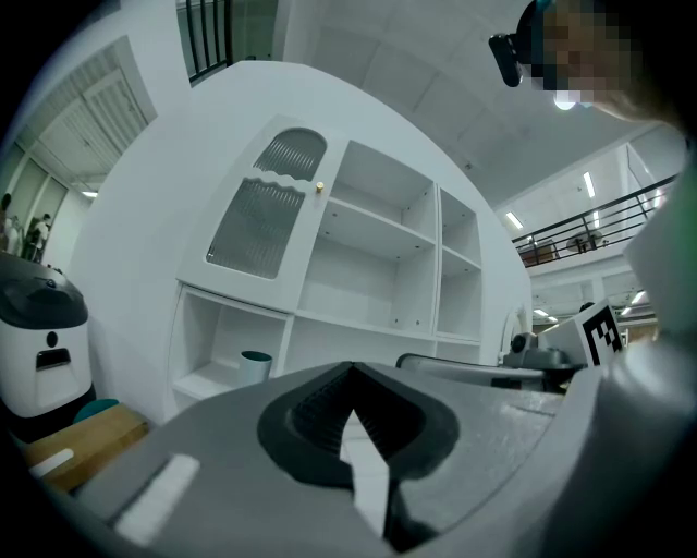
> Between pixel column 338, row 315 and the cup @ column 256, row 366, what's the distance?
34.5cm
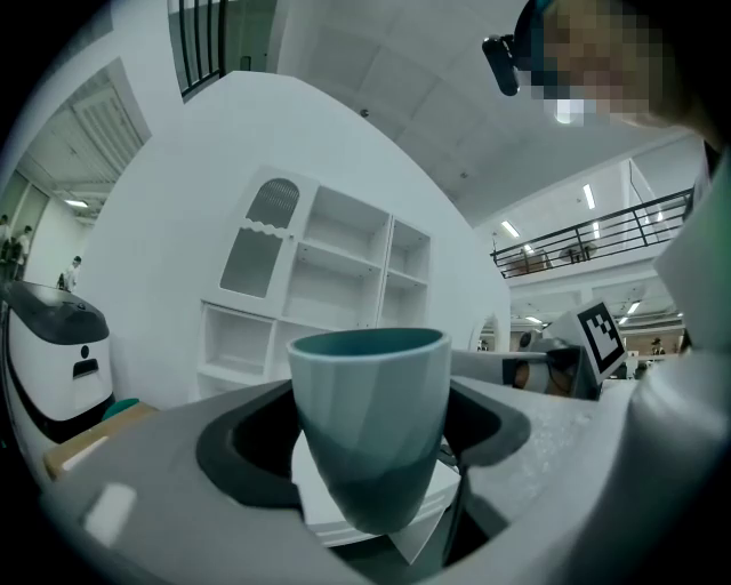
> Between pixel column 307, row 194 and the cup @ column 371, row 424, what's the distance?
82.2cm
